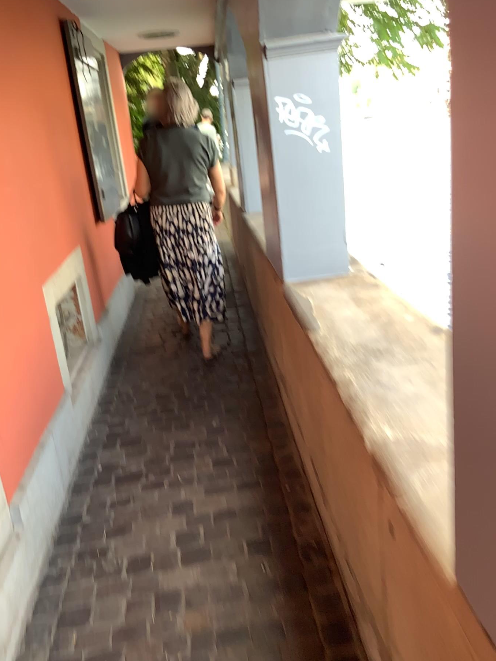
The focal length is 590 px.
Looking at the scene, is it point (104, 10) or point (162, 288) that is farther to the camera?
point (104, 10)

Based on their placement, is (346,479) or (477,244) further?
(346,479)

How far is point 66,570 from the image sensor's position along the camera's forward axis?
2002mm

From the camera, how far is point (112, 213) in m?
4.07

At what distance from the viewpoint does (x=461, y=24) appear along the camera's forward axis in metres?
0.59

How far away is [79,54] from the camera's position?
12.4 feet

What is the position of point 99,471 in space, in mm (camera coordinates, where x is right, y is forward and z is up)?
(-651, 2577, -618)

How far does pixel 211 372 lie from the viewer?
3.55m

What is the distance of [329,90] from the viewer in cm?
219

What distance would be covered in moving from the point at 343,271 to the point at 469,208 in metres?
1.90

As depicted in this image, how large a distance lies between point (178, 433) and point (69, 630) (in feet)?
3.87

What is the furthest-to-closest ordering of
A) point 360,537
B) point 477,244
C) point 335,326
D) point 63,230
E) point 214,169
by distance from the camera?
point 214,169 > point 63,230 > point 335,326 > point 360,537 > point 477,244

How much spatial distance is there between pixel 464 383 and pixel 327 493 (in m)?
1.26

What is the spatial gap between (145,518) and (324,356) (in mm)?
1022

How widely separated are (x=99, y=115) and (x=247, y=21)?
218 cm

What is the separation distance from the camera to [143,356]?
3912 millimetres

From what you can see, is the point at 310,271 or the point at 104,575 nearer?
the point at 104,575

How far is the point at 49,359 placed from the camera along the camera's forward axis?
248cm

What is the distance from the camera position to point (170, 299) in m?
3.72

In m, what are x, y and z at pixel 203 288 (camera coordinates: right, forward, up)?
(-0.27, 3.61, 0.26)

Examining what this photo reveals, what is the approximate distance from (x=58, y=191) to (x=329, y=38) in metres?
1.58

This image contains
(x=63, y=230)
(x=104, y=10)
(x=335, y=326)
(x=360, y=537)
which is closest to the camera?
(x=360, y=537)

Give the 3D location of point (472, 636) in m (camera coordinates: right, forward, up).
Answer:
(0.30, 0.80, -0.42)
